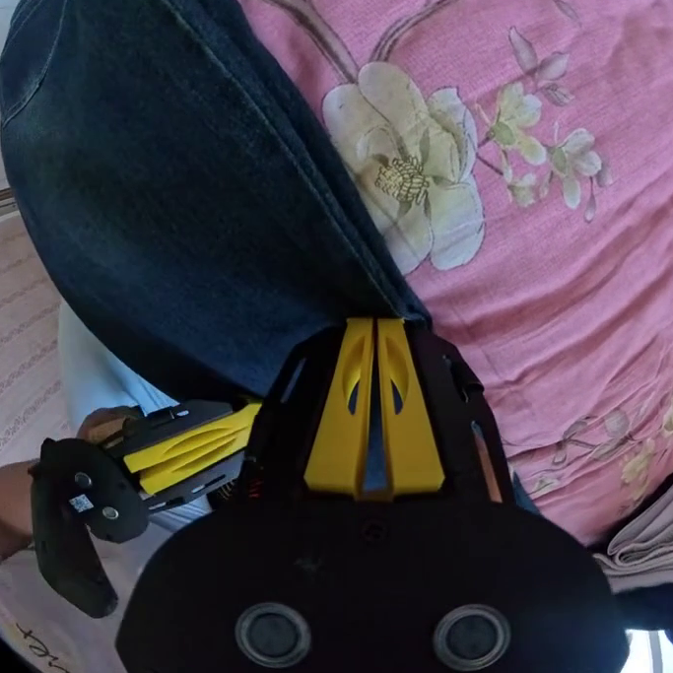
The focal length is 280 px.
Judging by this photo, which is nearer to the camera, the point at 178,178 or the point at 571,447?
the point at 178,178

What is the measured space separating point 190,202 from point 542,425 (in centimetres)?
35.1

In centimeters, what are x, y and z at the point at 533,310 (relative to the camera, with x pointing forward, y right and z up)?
(16.5, 14.1, 1.7)

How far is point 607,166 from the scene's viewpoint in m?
0.10

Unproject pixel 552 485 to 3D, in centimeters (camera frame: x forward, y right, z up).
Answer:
(27.0, 28.2, -21.1)

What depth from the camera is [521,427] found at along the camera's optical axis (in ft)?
0.74

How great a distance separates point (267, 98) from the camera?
0.11m

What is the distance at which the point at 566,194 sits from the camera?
0.390 feet

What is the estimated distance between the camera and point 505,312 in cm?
17.0

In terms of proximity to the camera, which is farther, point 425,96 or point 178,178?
point 178,178

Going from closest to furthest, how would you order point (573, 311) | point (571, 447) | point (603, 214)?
point (603, 214) < point (573, 311) < point (571, 447)

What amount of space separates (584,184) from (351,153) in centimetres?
15.3

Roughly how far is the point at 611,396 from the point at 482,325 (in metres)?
0.19

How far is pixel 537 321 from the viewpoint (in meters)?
0.17

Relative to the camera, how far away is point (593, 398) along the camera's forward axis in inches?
7.58

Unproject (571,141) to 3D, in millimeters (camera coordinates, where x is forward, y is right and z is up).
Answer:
(101, 139, 119)

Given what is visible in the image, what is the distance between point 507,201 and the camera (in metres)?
0.13

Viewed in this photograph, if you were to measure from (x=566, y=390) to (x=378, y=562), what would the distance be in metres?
0.25

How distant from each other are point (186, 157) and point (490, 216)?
0.617 feet

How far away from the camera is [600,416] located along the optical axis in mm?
201

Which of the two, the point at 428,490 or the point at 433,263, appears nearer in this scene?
the point at 428,490

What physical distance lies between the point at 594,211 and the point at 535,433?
21.7 centimetres

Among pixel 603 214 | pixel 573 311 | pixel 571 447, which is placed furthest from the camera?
pixel 571 447
